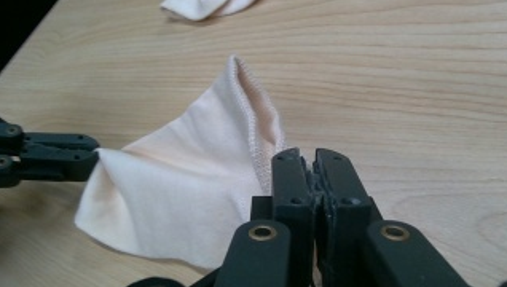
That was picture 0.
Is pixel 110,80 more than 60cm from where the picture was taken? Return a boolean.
false
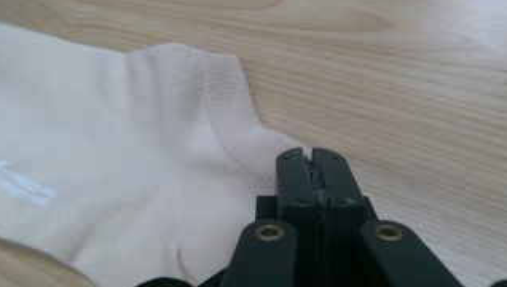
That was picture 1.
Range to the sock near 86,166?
13.4cm
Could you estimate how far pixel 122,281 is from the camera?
11.2cm
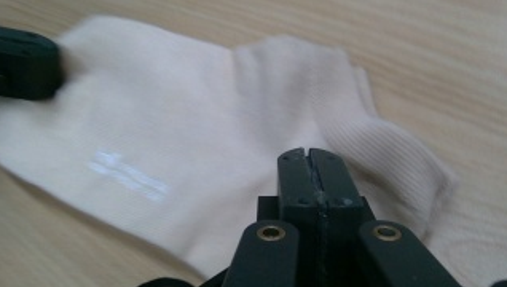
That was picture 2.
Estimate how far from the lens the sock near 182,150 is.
12.6cm
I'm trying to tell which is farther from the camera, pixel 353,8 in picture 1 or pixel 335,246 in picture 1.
pixel 353,8 in picture 1
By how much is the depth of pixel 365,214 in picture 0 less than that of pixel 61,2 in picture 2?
15.8cm
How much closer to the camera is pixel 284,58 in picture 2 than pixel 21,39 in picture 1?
3.7cm
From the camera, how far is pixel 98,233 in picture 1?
12.1cm
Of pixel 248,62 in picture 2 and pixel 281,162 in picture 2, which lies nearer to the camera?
pixel 281,162 in picture 2
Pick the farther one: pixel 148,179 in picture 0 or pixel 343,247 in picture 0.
pixel 148,179 in picture 0
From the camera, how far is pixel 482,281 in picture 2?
9.2cm
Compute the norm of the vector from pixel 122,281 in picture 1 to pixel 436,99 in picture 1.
12.5cm
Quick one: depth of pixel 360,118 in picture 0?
16.2cm
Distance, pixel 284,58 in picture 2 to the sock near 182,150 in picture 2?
5.1cm
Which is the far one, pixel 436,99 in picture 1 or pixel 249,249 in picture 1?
pixel 436,99 in picture 1
